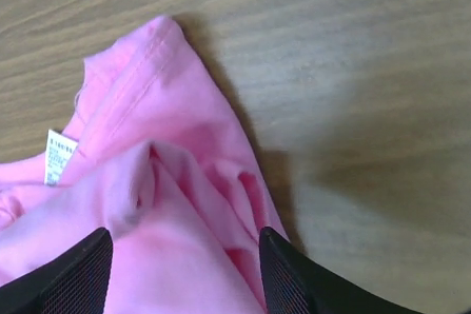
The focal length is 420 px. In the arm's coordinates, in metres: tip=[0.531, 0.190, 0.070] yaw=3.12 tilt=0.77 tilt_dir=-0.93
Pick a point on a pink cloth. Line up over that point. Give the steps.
Pink cloth: at (162, 172)
Going straight down, the gripper lands at: (218, 214)
Offset right in the picture ≈ -0.017 m
Offset up in the picture ≈ 0.019 m
Picture right, in the arm's axes = (cos(yaw), sin(yaw)) = (cos(3.12), sin(3.12)) = (-1.000, 0.022)
Picture up, in the arm's axes = (-sin(yaw), cos(yaw)) = (-0.022, -1.000)
Move = offset right × picture right + offset up × picture up = -0.017 × (-1.000, 0.022) + 0.019 × (-0.022, -1.000) = (0.017, -0.019) m
Target = tip + move = (0.531, 0.190) + (0.017, -0.019) = (0.548, 0.171) m
Length of the move = √(0.017² + (-0.019)²) = 0.025 m
Lined up before moving (within 0.02 m)? 0.025 ≥ 0.02, so no
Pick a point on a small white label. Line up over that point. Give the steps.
Small white label: at (60, 151)
Going straight down, the gripper lands at: (218, 214)
Offset right in the picture ≈ -0.109 m
Offset up in the picture ≈ 0.013 m
Picture right, in the arm's axes = (cos(yaw), sin(yaw)) = (cos(3.12), sin(3.12)) = (-1.000, 0.022)
Picture up, in the arm's axes = (-sin(yaw), cos(yaw)) = (-0.022, -1.000)
Move = offset right × picture right + offset up × picture up = -0.109 × (-1.000, 0.022) + 0.013 × (-0.022, -1.000) = (0.109, -0.015) m
Target = tip + move = (0.531, 0.190) + (0.109, -0.015) = (0.640, 0.175) m
Length of the move = √(0.109² + (-0.015)²) = 0.110 m
Lined up before moving (within 0.02 m)? 0.110 ≥ 0.02, so no
